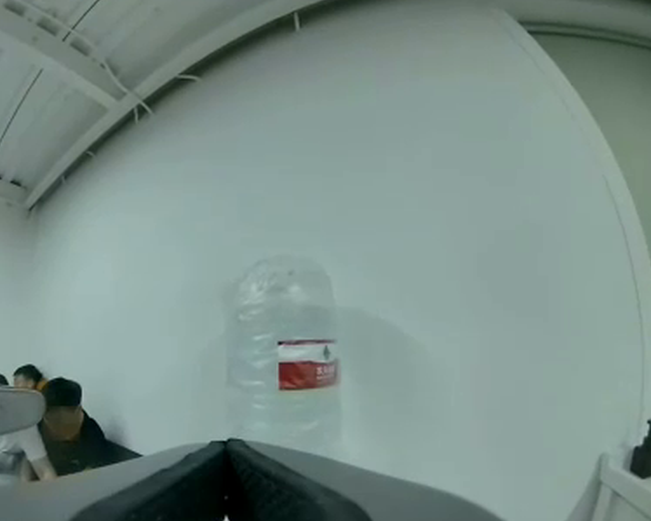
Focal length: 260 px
### Between the spot at (169, 438) and the spot at (134, 202), how far is it? Answer in centimeters.
~123.8 cm.

### depth of the spot at (169, 263) relative to the spot at (169, 438), how much more
Answer in centimeters.
~24.1 cm.

### Can you measure the spot at (255, 284) to the spot at (169, 263)? Answer in centimeters.
~67.9 cm.

### Based on this photo, what's the distance between the spot at (26, 251) and the spot at (169, 101)? Answer in centimeters.
~219.9 cm.

### Give the depth of the spot at (26, 251) relative to the camera. Answer in centimeters.
~156.9 cm.

### From this vantage point, how far off is the spot at (134, 202)? Answer in centimeters.
~120.2 cm.

